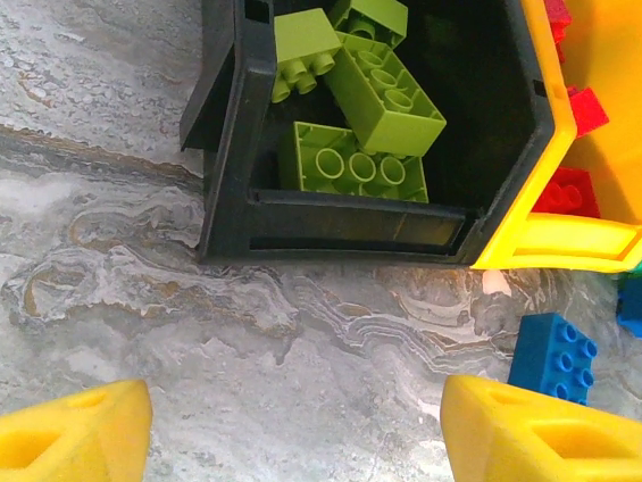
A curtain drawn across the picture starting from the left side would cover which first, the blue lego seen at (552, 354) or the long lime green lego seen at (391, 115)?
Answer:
The long lime green lego
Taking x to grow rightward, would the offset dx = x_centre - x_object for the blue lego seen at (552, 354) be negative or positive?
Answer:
Negative
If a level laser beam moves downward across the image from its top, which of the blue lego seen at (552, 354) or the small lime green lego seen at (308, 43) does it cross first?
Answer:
The small lime green lego
